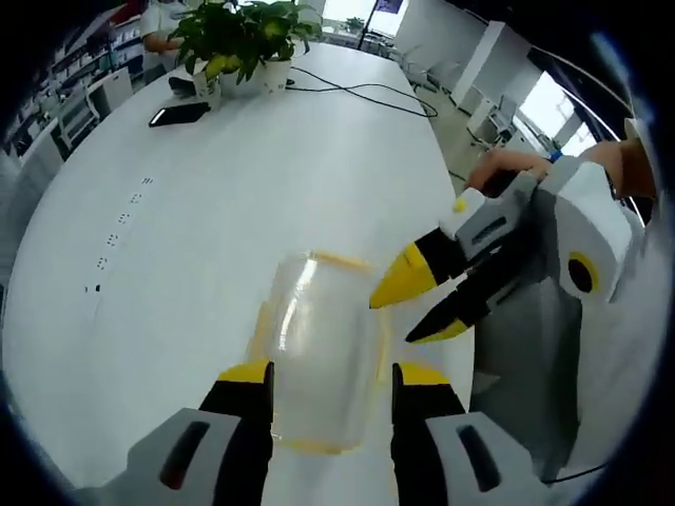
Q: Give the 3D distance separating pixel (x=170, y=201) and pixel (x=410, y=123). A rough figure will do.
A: Approx. 63 centimeters
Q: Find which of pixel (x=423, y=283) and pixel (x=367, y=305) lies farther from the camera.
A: Pixel (x=367, y=305)
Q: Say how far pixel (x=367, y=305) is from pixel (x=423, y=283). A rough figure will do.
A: Approx. 16 centimeters
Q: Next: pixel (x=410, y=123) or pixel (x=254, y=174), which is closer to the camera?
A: Pixel (x=254, y=174)
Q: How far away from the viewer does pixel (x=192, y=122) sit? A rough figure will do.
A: Approx. 37 centimeters
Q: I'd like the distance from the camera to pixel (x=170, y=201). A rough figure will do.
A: Approx. 27 centimeters
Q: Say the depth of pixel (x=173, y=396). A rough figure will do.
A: Approx. 17 centimeters
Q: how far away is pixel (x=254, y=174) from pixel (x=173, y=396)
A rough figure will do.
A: Approx. 34 centimeters
